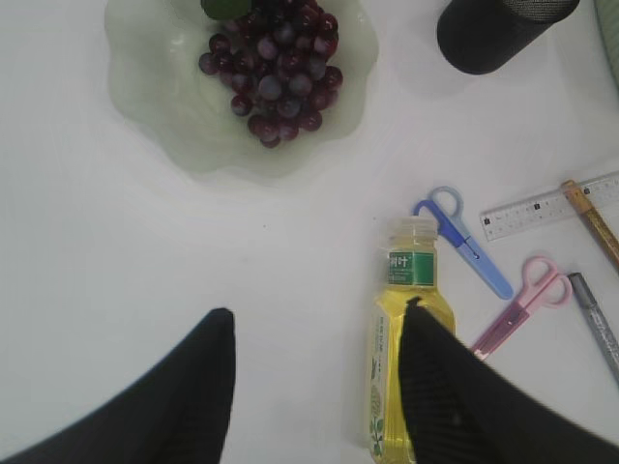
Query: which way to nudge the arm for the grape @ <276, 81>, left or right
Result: Left.
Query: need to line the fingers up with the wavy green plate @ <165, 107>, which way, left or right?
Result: Left.
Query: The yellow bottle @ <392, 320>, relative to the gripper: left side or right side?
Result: Right.
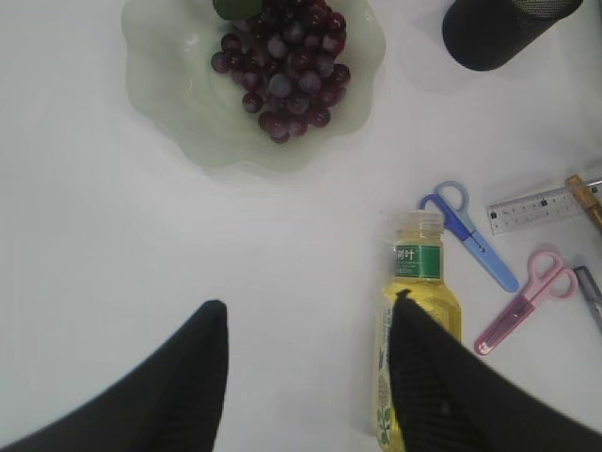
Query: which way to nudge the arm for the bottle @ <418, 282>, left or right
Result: Right.
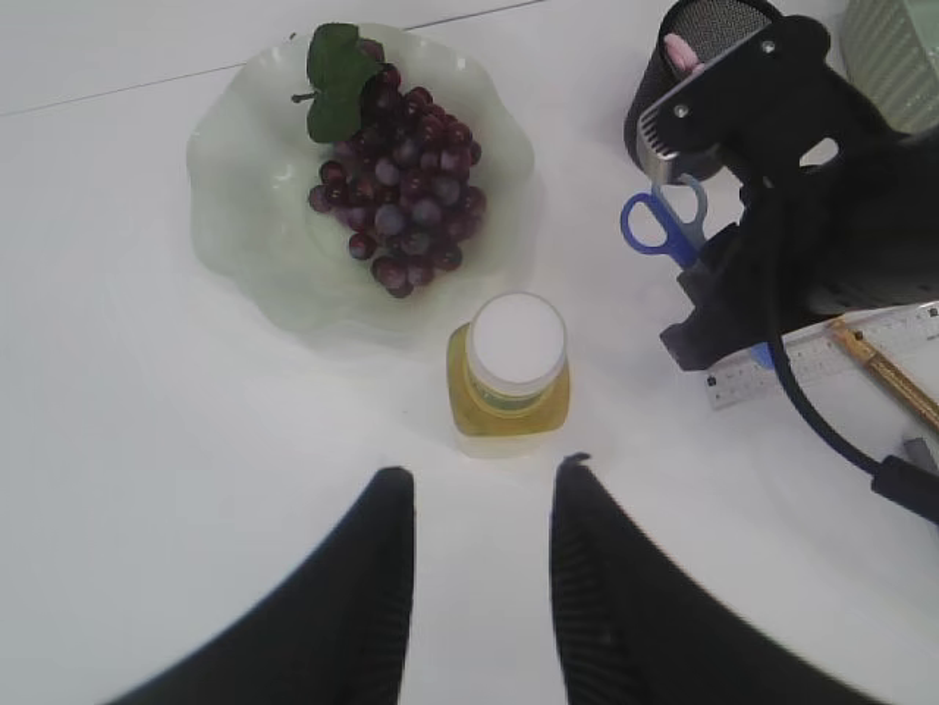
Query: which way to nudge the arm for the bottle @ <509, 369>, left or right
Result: Right.
